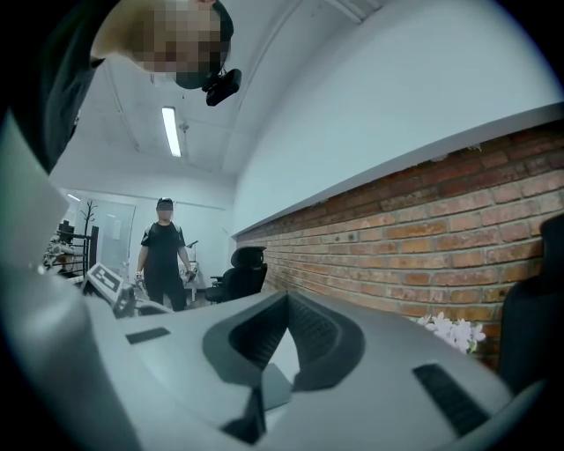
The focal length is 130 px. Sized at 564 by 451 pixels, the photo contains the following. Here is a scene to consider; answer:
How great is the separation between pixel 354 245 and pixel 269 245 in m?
1.020

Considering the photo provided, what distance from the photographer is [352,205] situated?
24.90 inches

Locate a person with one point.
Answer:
[165, 255]

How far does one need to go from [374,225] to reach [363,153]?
12.14 inches

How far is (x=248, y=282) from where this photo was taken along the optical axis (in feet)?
3.060

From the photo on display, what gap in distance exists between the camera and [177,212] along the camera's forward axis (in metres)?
2.709

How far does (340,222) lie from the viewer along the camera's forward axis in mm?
686

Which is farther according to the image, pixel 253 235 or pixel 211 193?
pixel 211 193

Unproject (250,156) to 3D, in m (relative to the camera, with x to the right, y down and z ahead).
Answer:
(-0.660, -1.292, 2.332)

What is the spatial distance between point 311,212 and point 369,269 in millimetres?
521

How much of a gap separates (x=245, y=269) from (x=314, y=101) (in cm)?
133.9

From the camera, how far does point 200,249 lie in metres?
2.834

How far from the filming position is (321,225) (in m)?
0.810

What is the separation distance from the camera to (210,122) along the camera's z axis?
1.847 m

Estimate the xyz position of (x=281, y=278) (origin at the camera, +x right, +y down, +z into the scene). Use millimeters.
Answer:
(-33, 496, 1142)

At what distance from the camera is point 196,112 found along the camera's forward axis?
1.578 m

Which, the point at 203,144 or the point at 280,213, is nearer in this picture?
the point at 280,213
